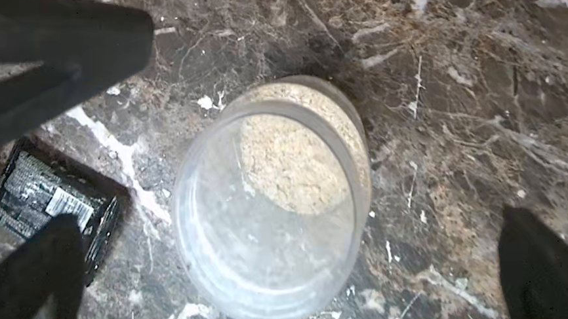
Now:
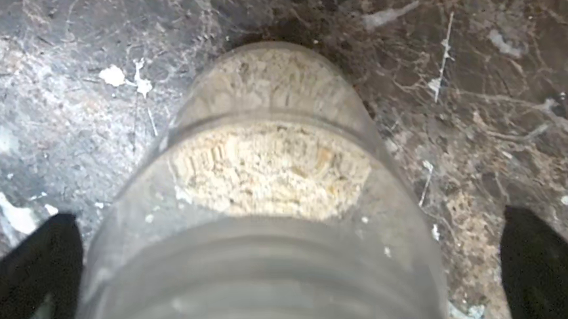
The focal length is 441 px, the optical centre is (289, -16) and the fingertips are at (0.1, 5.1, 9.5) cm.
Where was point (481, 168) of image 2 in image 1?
[452, 167]
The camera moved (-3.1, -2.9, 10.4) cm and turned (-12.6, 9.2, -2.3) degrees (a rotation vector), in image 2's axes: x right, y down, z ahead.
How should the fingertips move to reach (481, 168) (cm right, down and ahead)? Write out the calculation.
Same point in image 1: (452, 167)
Lens distortion: small
Without the rotation = (452, 167) rotated by (12.6, -9.2, 2.3) degrees = (363, 60)
Disparity in x = 363 - 481 = -118 px
Pixels from centre = 363 - 289 = 74 px
Depth = (focal length * move right - pixels from centre * move ahead) / disparity = (441 * (-3.1) - 74 * 10.4) / (-118) = (-1367.1 - 769.6) / (-118) = -2136.7 / (-118) = 18.1 cm
Right of the camera ~ 7.9 cm
Down from the camera ~ 7.1 cm
Offset = (right, down, depth) - fingertips = (7.9, 7.1, 18.1) - (0.1, 5.1, 9.5) = (7.8, 2.0, 8.6) cm
If I closed now, would that point be between the fingertips? no
